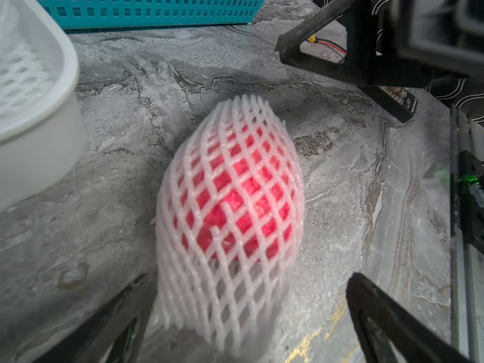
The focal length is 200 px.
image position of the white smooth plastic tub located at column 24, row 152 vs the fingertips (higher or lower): higher
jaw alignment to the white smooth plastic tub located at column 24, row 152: 104 millimeters left and 54 millimeters up
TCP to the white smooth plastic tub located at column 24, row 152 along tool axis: 23 millimeters
